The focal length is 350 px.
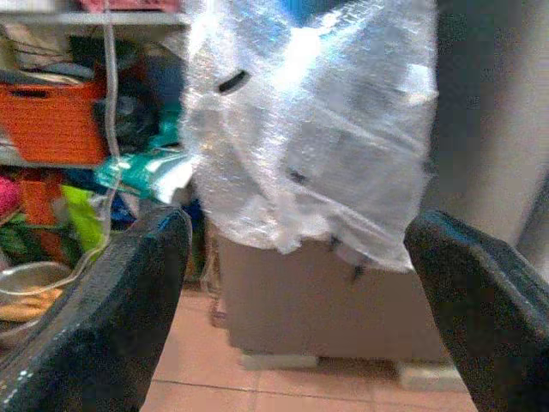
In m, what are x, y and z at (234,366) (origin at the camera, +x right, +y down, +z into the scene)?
(-0.102, 0.419, 0.888)

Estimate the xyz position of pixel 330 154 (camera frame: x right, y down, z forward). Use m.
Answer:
(0.075, -0.063, 0.463)

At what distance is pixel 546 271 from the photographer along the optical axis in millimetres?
652

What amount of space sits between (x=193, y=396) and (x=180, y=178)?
0.524 meters

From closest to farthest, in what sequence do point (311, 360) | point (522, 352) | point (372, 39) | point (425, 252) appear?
point (522, 352) → point (425, 252) → point (372, 39) → point (311, 360)

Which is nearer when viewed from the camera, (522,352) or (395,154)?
(522,352)

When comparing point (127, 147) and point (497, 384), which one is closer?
point (497, 384)

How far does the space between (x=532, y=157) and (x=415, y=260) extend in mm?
541

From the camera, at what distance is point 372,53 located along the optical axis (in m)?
0.429

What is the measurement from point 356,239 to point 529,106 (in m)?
0.298

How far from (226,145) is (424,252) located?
17.97 inches

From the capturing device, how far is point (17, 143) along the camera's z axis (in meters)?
0.887

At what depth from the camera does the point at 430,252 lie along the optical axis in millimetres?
89

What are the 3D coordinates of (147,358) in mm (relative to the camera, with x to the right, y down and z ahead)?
(-27, 33, 73)

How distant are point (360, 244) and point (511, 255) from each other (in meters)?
0.462

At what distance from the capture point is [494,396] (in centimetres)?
6.8

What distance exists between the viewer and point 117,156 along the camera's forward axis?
0.859 meters

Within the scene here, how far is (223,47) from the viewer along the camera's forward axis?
0.447 meters

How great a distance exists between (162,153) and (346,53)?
575mm

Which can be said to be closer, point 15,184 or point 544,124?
point 544,124

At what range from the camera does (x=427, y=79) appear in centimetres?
43.6

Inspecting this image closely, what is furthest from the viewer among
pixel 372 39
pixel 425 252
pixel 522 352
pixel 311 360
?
pixel 311 360

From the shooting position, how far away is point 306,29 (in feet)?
1.371
